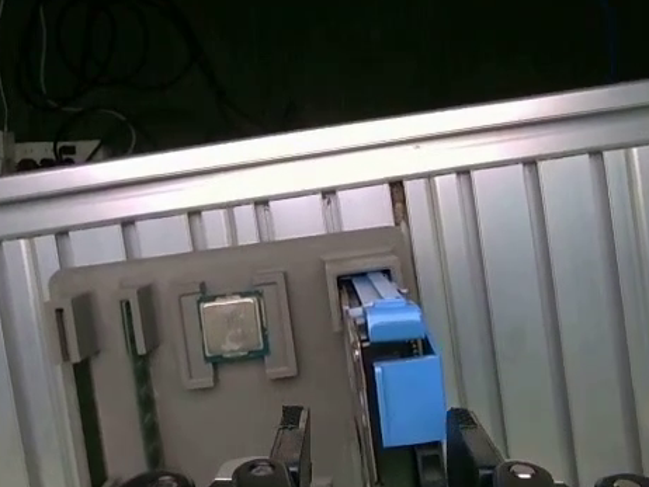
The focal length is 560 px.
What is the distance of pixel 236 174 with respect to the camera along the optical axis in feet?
1.07

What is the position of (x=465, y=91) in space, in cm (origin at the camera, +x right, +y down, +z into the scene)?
(29.4, -31.6, 113.4)

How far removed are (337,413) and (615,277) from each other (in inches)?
7.25

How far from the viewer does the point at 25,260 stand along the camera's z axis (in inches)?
13.04

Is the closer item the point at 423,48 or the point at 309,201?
the point at 309,201

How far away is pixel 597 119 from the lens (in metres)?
0.32

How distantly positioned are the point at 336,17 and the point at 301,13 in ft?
0.24

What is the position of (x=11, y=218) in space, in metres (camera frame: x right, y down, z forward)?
(-0.184, -0.015, 0.330)

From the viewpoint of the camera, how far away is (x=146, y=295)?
0.31 meters

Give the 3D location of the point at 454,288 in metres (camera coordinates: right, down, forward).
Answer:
(0.077, 0.026, 0.330)

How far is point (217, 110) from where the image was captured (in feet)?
3.74

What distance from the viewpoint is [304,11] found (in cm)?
112.2

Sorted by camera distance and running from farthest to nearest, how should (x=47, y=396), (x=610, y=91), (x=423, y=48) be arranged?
(x=423, y=48) > (x=47, y=396) > (x=610, y=91)

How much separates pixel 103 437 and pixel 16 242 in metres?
0.12

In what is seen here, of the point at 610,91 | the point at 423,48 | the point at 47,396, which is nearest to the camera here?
the point at 610,91

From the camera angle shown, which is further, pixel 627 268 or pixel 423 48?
pixel 423 48

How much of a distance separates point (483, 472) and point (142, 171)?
10.56 inches

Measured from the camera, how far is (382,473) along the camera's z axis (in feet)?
0.58

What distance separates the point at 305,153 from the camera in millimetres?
324

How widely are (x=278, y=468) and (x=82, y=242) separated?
26.1 centimetres

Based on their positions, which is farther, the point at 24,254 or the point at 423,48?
the point at 423,48

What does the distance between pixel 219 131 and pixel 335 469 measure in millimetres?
918

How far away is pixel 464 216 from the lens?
1.072ft
